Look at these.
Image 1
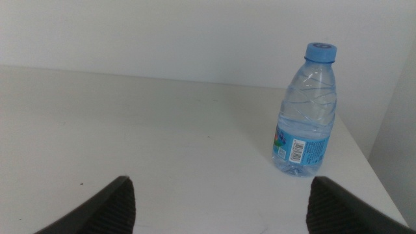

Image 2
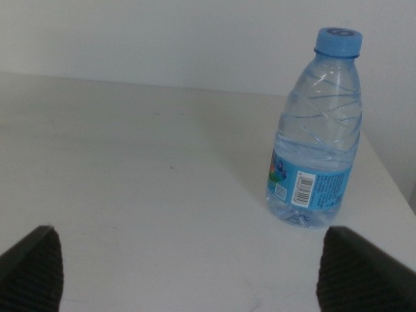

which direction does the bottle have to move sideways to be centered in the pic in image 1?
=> left
